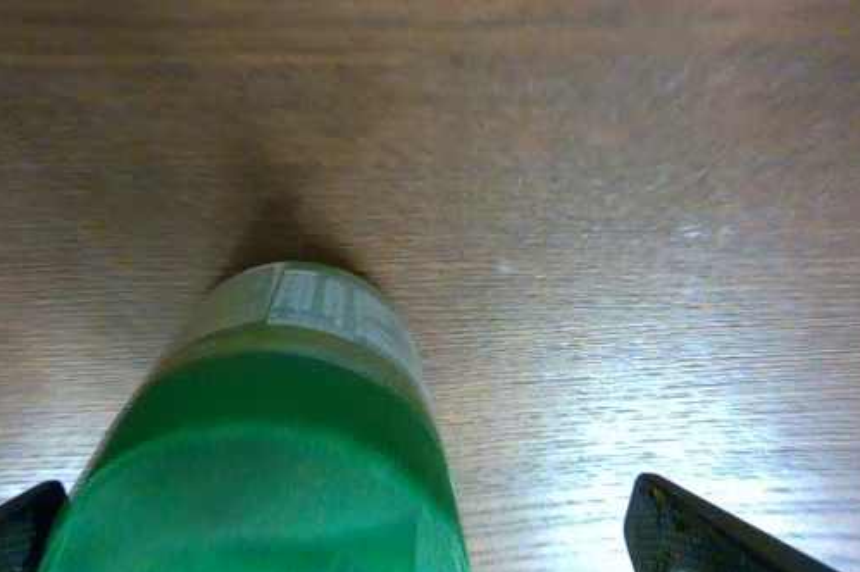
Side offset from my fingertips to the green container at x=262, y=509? Left 0.5 in
